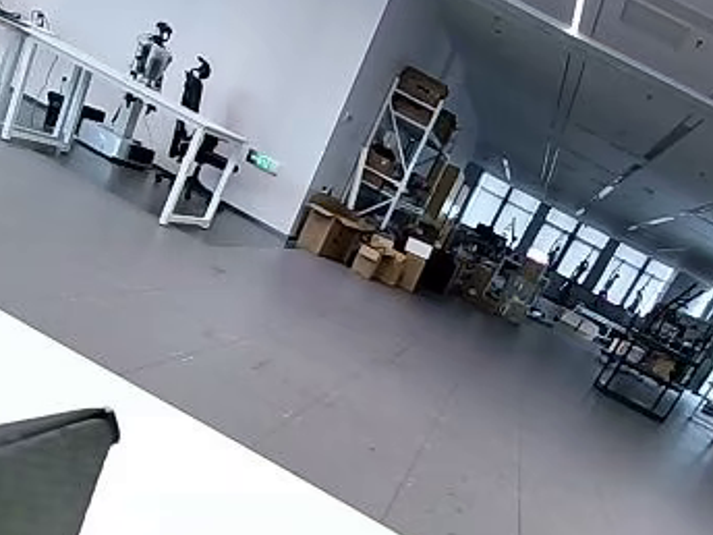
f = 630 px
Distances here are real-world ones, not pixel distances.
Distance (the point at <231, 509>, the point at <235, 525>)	1.5 centimetres
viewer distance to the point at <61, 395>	40.7 centimetres
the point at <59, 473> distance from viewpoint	8.4 centimetres
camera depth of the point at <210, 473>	38.3 centimetres
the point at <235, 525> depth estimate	34.0 centimetres
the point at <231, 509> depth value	35.4 centimetres
